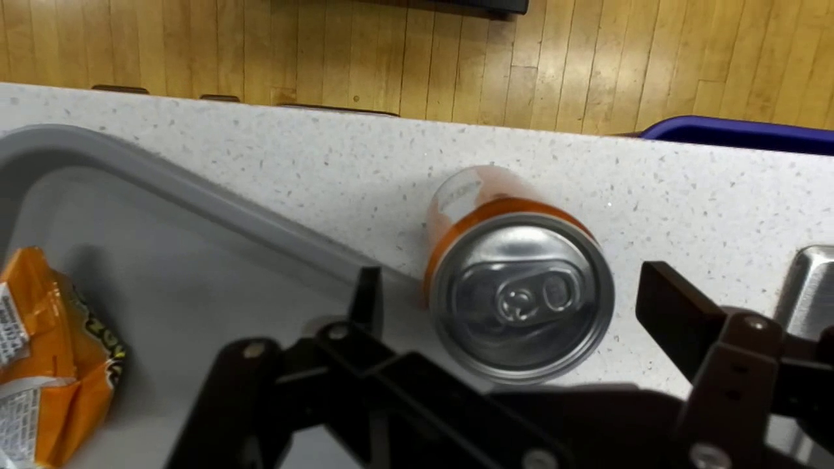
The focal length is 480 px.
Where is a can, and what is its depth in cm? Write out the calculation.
Position in the image: (519, 281)
Edge pixels: (453, 355), (560, 209)
Apparent span = √((560 − 453)² + (355 − 209)²) = 181 px
Actual span ≈ 5.5 cm
Depth = focal length × actual span ÷ apparent span = 480 × 5.5 ÷ 181 = 14.6 cm
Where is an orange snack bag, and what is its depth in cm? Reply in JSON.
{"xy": [62, 352], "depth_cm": 21.9}
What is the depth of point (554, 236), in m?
0.143
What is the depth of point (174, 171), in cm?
22.8
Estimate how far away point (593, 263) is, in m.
0.143
